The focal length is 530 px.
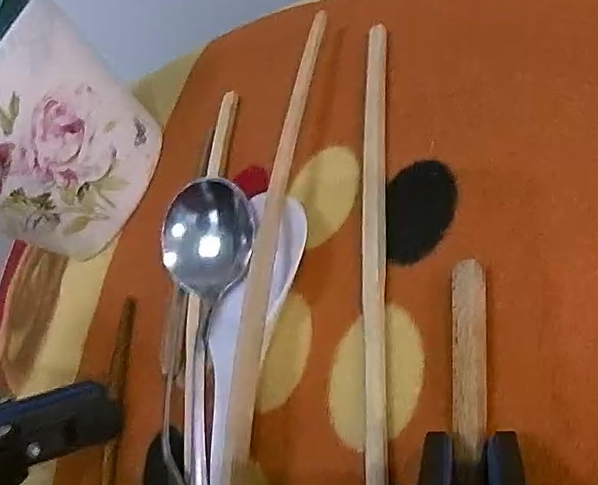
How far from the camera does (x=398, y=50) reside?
0.668ft

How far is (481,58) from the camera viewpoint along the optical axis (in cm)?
17.5

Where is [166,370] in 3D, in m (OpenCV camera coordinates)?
(-0.052, 0.046, 0.196)

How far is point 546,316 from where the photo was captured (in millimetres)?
121

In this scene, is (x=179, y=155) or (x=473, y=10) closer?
(x=473, y=10)

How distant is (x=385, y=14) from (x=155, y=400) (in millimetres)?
186

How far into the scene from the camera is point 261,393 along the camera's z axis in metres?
0.17

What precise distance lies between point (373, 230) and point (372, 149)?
0.104ft

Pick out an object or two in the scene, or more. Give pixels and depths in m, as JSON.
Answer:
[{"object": "wooden chopstick", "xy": [469, 341], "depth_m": 0.126}]

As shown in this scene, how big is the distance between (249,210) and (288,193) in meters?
0.02

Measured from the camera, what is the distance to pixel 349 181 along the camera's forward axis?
0.600 ft

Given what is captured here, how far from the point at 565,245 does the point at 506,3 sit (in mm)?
112

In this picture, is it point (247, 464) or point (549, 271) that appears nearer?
point (549, 271)

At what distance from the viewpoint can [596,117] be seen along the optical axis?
13.7 cm

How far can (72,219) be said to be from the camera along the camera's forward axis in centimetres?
25.0

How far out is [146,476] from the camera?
0.18m

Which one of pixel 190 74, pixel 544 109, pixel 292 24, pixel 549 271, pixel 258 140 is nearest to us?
pixel 549 271

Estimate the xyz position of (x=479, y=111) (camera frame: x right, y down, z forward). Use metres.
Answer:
(0.057, -0.044, 0.164)
